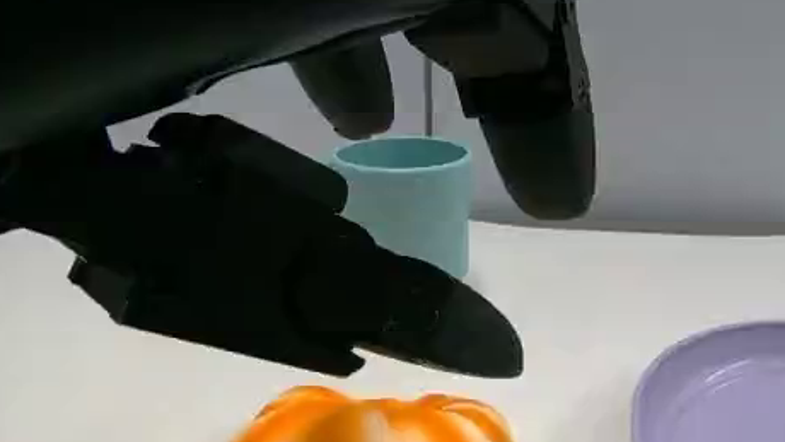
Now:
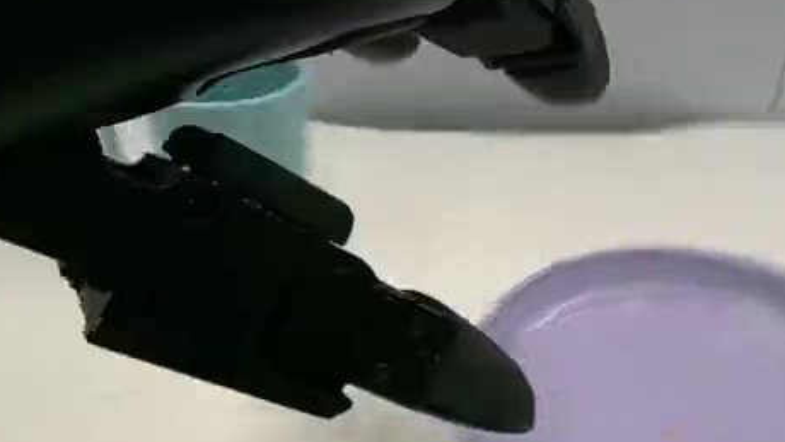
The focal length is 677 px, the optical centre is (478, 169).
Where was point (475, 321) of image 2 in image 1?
[634, 389]
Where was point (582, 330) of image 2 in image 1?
[747, 397]
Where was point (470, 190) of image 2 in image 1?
[618, 279]
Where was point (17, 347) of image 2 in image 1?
[217, 387]
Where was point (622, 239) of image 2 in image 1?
[778, 325]
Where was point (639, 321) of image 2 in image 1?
out of view
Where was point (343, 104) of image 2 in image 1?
[493, 206]
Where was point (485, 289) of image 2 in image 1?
[642, 362]
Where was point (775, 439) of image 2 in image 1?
out of view
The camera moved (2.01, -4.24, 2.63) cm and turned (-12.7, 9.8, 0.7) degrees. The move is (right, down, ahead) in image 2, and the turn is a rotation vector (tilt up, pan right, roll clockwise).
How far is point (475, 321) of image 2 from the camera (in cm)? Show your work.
Match in image 1: (634, 389)
Lens distortion: small
Without the rotation = (634, 389) rotated by (12.7, -9.8, -0.7) degrees = (513, 227)
Disparity in y = 227 − 321 = -94 px
Pixels from centre = 227 − 169 = 58 px
Depth = (focal length × move down − pixels from centre × move ahead) ÷ disparity = (677 × (-4.24) − 58 × 2.63) ÷ (-94) = (-2870.48 − 152.54) ÷ (-94) = -3023.02 ÷ (-94) = 32.2 cm
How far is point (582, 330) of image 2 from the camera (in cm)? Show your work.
Match in image 1: (747, 397)
Lens distortion: small
Without the rotation = (747, 397) rotated by (12.7, -9.8, -0.7) degrees = (613, 230)
Disparity in y = 230 − 330 = -100 px
Pixels from centre = 230 − 169 = 61 px
Depth = (focal length × move down − pixels from centre × move ahead) ÷ disparity = (677 × (-4.24) − 61 × 2.63) ÷ (-100) = (-2870.48 − 160.43) ÷ (-100) = -3030.91 ÷ (-100) = 30.3 cm
